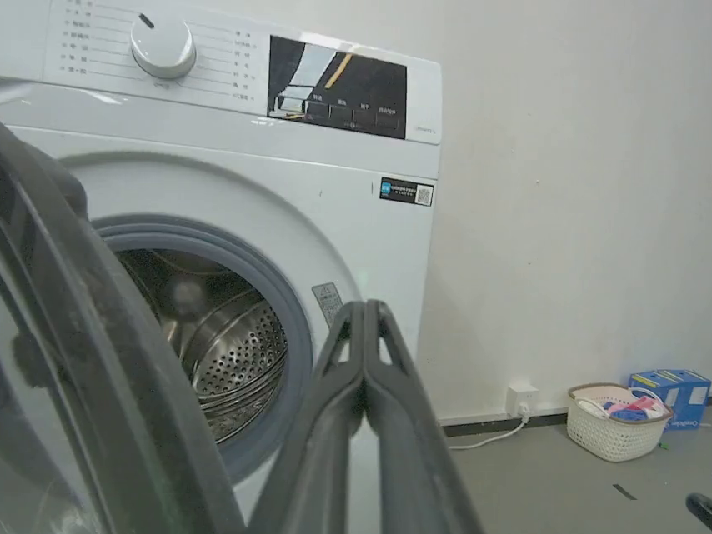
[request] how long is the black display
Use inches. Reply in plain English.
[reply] It comes to about 5.7 in.
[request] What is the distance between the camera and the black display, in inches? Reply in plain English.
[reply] That's 16.6 in.
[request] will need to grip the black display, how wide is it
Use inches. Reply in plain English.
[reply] I'd put it at 3.1 in.
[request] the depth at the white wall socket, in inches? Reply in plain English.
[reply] Somewhere near 50.7 in.
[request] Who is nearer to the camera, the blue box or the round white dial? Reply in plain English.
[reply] The round white dial is nearer.
